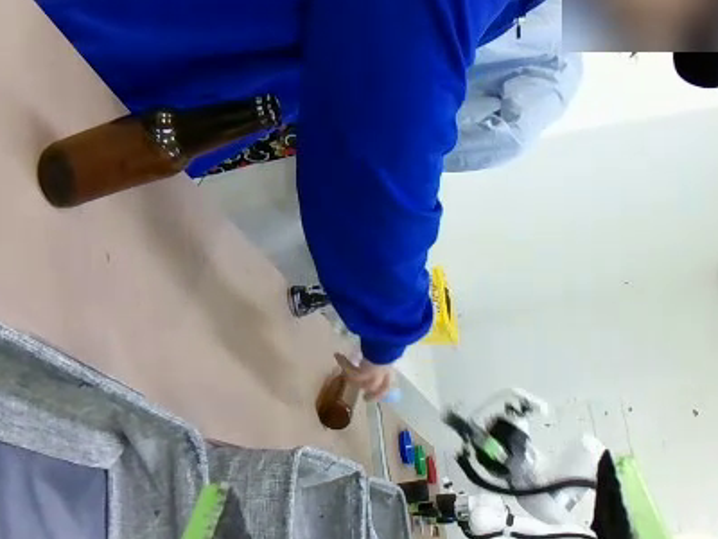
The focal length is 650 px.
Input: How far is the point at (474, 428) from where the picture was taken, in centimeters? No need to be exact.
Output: 108
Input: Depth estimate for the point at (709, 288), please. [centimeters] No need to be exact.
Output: 355
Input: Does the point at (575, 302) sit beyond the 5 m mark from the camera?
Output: No.
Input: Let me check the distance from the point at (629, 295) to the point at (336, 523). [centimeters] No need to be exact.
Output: 341
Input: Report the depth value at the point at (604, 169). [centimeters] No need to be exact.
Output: 255
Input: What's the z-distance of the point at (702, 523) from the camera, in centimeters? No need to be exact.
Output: 313
